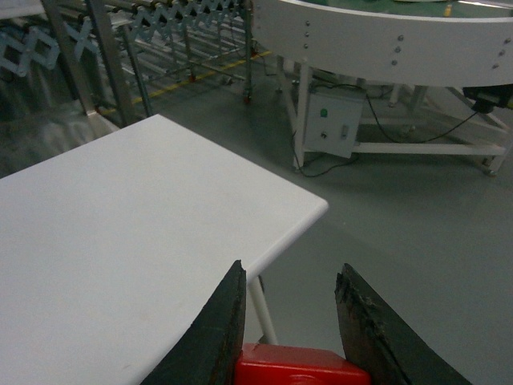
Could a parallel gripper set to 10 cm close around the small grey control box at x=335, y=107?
no
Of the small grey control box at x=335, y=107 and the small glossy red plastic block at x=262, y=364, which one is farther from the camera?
the small grey control box
